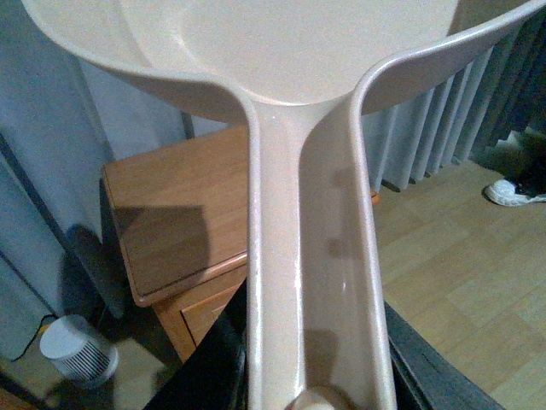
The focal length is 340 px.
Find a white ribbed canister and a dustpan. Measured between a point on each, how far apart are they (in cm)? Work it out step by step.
White ribbed canister: at (76, 351), depth ~ 78.4 cm
Dustpan: at (312, 257), depth ~ 9.0 cm
Gap across the image ~ 56.5 cm
Depth gap = 78.4 - 9.0 = 69.4 cm
Straight-line distance = sqrt(gap across the image**2 + depth gap**2) = sqrt(56.5**2 + 69.4**2) = 89.5 cm
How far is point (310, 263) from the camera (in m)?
0.091
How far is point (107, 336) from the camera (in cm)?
96.9
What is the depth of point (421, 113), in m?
1.147
